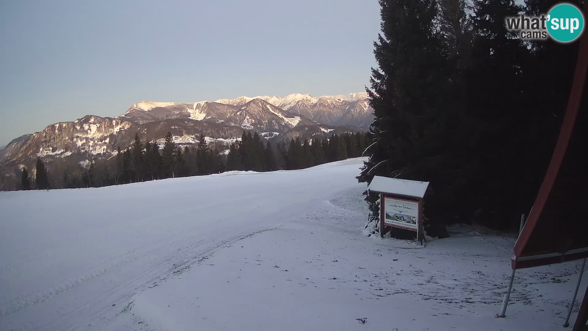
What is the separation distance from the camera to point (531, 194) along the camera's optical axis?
35.5 ft

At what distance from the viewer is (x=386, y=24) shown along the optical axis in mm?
14359

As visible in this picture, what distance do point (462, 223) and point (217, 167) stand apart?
202 feet

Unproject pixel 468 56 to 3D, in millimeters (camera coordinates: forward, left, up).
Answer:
(12297, -6824, 4279)

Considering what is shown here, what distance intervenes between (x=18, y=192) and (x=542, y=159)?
38.2 metres

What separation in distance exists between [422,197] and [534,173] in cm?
369

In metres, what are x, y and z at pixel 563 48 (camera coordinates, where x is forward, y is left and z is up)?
(10.28, -8.85, 3.84)

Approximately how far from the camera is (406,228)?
12.9 meters

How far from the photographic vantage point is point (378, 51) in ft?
49.0

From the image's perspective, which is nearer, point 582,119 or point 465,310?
point 582,119

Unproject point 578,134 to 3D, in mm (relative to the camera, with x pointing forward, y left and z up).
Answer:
(4816, -4370, 482)

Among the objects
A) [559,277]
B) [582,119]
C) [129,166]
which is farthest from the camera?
[129,166]

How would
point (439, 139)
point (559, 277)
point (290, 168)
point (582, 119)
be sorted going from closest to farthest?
point (582, 119) → point (559, 277) → point (439, 139) → point (290, 168)

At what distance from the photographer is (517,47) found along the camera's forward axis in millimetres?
11719

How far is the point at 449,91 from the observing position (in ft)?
42.0

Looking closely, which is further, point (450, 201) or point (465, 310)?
point (450, 201)

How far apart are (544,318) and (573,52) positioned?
29.4 feet

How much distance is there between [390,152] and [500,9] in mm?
6701

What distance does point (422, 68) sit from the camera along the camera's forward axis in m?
13.4

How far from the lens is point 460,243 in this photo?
12.3 meters

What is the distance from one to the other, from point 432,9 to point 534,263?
12.1m

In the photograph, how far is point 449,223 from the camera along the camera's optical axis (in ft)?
46.9

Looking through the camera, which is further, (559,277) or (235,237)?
(235,237)
